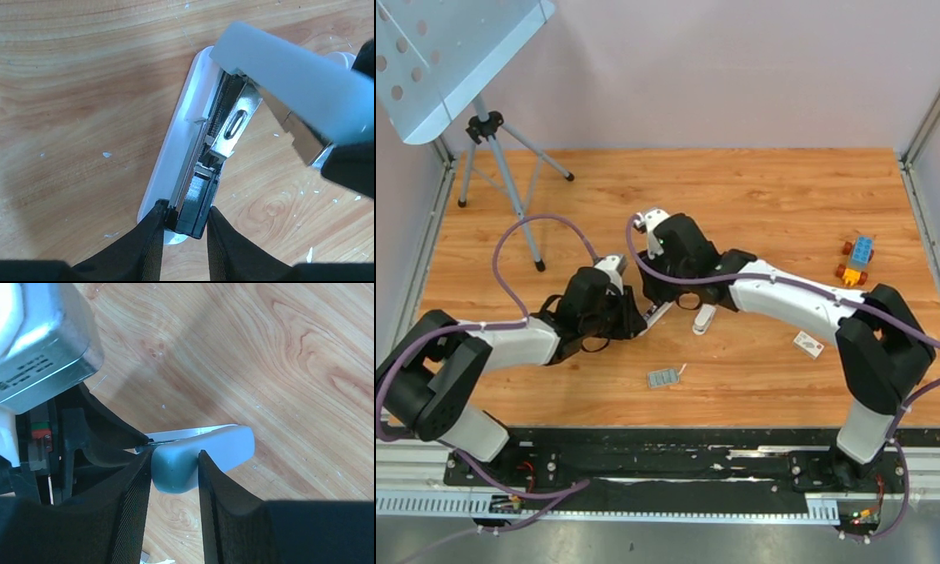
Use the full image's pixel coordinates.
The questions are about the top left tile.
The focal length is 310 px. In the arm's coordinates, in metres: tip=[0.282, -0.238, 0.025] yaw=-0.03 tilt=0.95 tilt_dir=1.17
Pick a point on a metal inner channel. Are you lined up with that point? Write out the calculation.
Metal inner channel: at (223, 122)
Spot straight below the gripper: (184, 211)
Offset right in the image: about 0.009 m
Offset up in the image: about 0.041 m
Image right, in the arm's axes = (cos(yaw), sin(yaw)) = (cos(-0.03), sin(-0.03)) = (1.000, -0.030)
Image up, in the arm's axes = (-sin(yaw), cos(yaw)) = (0.030, 1.000)
Move = offset right * image right + offset up * image up = 0.009 * (1.000, -0.030) + 0.041 * (0.030, 1.000) = (0.010, 0.041) m
Target = tip + move = (0.282, -0.238) + (0.010, 0.041) = (0.292, -0.197) m
Length of the move = sqrt(0.010^2 + 0.041^2) = 0.042 m
Lined up (within 0.02 m)? 0.042 >= 0.02, so no
